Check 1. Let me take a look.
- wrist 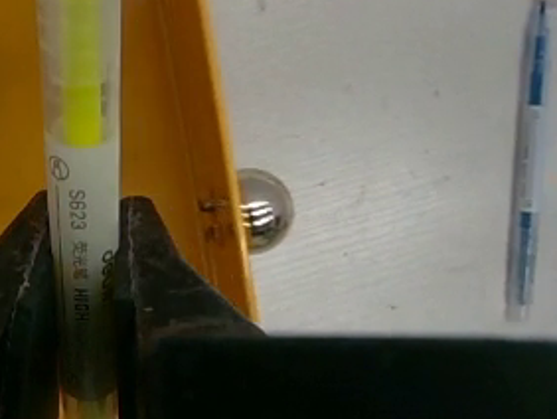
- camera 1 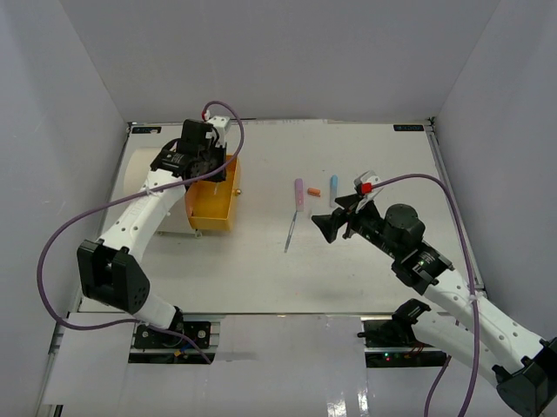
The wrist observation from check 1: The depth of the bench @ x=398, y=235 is 0.37 meters.
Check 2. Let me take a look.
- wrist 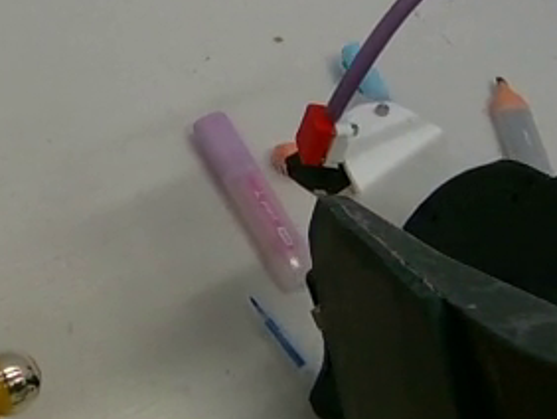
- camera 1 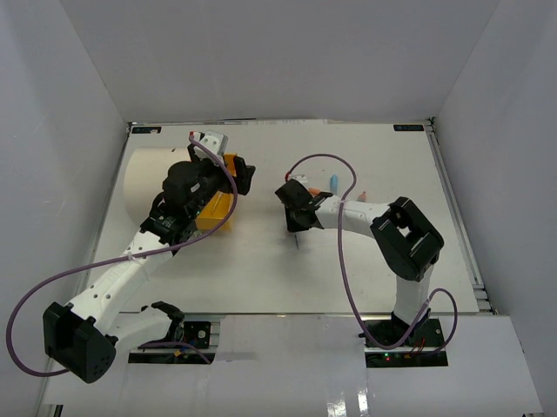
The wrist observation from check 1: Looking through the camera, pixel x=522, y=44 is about 0.37 meters away.
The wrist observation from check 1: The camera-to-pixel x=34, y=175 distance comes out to 0.24 meters.
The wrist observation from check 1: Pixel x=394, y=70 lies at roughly 0.36 meters from the camera.
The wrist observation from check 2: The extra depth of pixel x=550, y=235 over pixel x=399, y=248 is 0.10 meters.
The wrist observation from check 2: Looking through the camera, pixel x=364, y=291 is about 0.13 meters away.
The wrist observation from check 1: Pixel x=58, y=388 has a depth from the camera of 0.12 meters.
